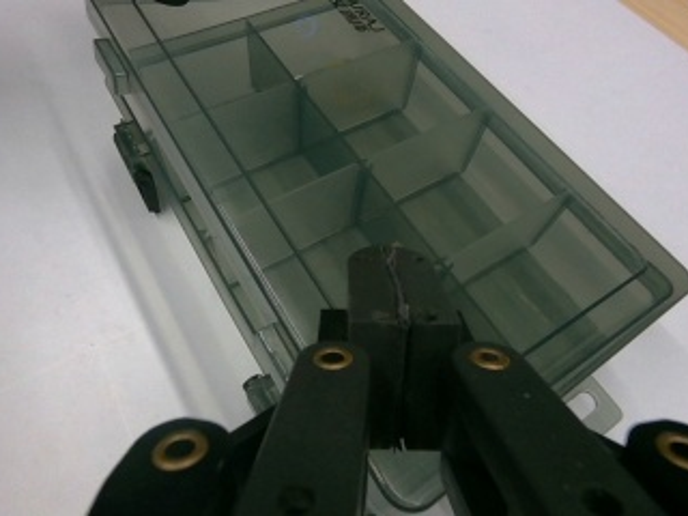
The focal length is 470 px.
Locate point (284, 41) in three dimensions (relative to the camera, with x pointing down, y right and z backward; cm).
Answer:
(-10.1, -2.7, -21.6)

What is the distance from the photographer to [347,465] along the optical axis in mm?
53

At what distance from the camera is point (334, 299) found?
0.613 feet

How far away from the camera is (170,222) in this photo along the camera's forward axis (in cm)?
20.1

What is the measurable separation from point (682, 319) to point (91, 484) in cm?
23.8

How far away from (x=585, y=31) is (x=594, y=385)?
257mm

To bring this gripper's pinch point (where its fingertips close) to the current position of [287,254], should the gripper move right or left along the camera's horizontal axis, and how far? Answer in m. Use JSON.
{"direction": "left", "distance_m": 0.032}

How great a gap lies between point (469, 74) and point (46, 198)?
19.1 cm

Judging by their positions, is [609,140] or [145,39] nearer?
[145,39]

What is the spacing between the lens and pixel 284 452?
55 millimetres

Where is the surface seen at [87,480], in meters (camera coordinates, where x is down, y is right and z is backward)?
(0.072, -0.084, -0.151)

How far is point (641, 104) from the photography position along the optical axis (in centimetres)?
27.0

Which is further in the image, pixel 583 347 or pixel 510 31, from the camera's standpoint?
pixel 510 31

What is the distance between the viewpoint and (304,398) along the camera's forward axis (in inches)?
2.52

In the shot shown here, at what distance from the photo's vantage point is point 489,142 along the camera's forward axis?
0.200 metres

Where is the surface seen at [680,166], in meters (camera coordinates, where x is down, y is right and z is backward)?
(-0.049, 0.179, -0.246)

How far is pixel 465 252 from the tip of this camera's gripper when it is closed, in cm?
5.4

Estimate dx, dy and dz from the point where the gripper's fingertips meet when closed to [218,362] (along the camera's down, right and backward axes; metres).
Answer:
(0.032, -0.056, -0.061)

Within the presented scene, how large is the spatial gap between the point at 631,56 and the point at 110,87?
0.300m

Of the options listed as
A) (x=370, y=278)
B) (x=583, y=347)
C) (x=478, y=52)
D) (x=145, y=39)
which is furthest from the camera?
(x=478, y=52)

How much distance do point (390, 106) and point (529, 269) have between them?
10.6 cm

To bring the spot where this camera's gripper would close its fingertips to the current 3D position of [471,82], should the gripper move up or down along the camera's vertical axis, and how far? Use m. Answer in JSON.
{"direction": "up", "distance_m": 0.081}

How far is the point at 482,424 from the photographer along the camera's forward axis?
61 mm

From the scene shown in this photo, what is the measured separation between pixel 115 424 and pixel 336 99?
0.158m

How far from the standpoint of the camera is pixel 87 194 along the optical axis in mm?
205

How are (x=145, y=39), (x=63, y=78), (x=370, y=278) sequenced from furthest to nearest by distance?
(x=63, y=78) → (x=145, y=39) → (x=370, y=278)

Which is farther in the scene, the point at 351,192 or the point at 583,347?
the point at 351,192
